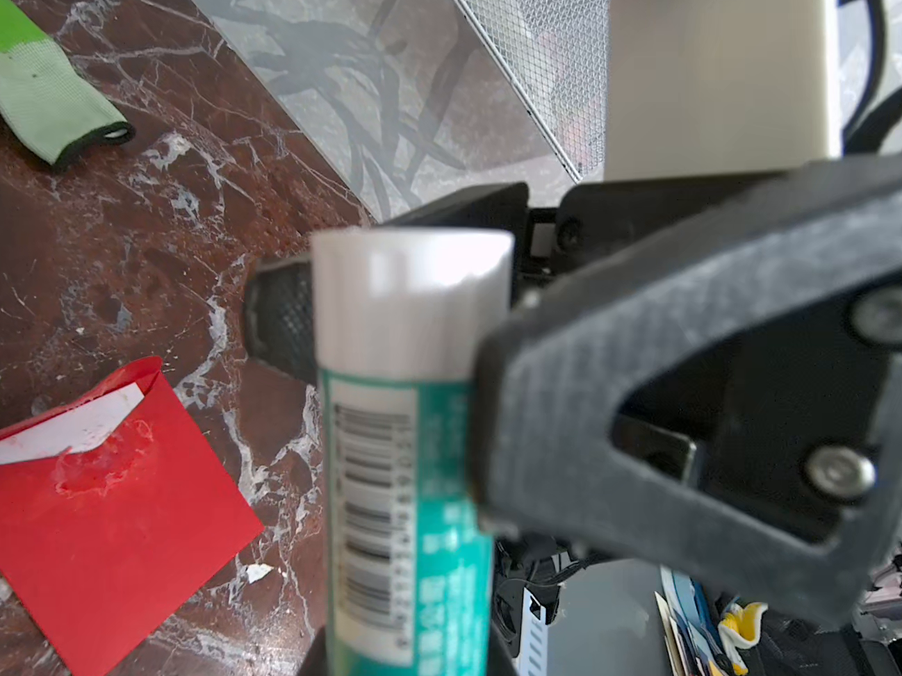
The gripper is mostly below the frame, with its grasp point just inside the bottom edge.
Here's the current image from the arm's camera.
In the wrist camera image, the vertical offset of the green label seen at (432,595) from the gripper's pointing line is 45 mm up.
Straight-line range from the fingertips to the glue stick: 48 mm.
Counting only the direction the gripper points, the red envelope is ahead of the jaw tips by 111 mm.
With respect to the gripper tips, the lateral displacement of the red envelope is 146 mm to the left.
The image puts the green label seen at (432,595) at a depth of 51 mm.
